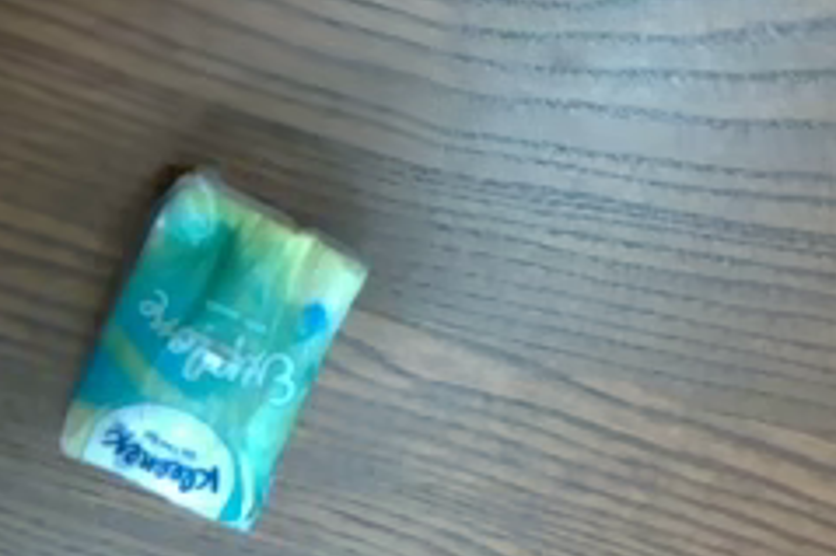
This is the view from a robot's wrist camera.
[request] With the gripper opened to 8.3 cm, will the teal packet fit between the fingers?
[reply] Yep.
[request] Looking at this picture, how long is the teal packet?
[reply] 7.3 cm.
